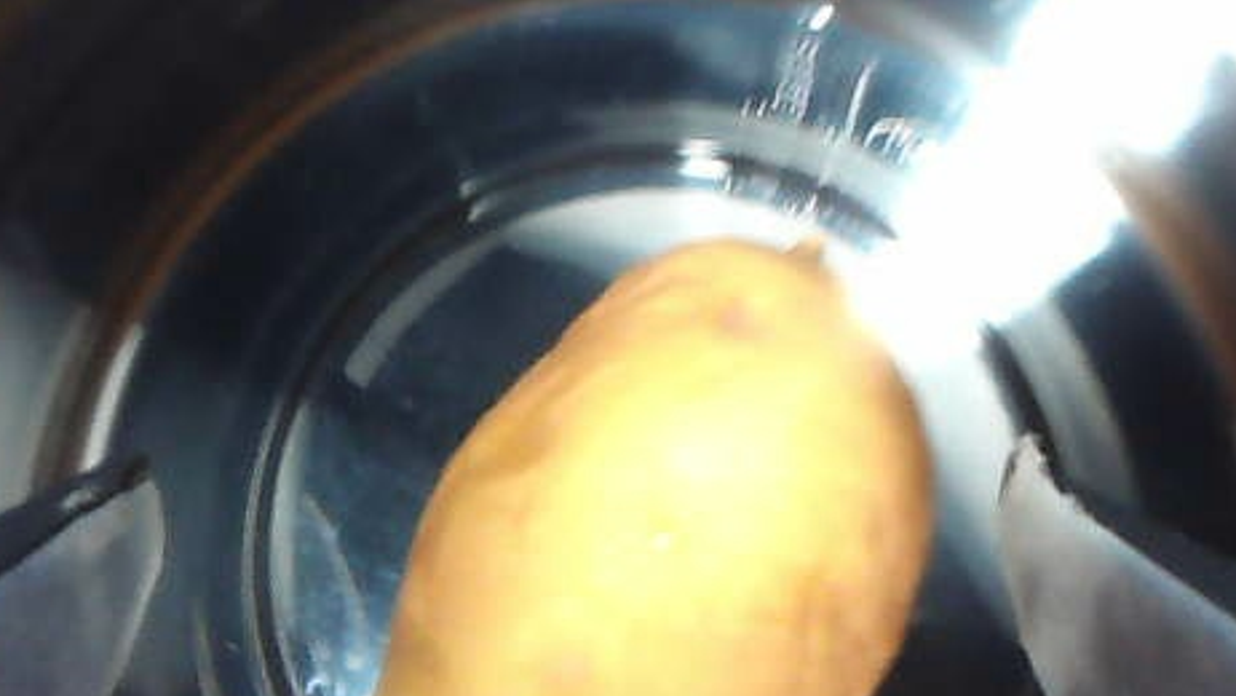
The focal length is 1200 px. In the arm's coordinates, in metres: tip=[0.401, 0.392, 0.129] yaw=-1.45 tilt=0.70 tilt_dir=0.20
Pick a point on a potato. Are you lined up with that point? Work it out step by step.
Potato: pixel (654, 547)
Where the gripper would land if it went straight down: (583, 487)
Offset right in the picture ≈ 0.008 m
Offset up in the picture ≈ -0.007 m
Picture right, in the arm's axes = (cos(yaw), sin(yaw)) = (cos(-1.45), sin(-1.45)) = (0.121, -0.993)
Picture up, in the arm's axes = (-sin(yaw), cos(yaw)) = (0.993, 0.121)
Move = offset right · picture right + offset up · picture up = 0.008 · (0.121, -0.993) + (-0.007) · (0.993, 0.121) = (-0.006, -0.009) m
New position = tip + move = (0.401, 0.392) + (-0.006, -0.009) = (0.395, 0.383) m
Distance to move = √((-0.006)² + (-0.009)²) = 0.011 m
Lined up (within 0.02 m)? 0.011 < 0.02, so yes
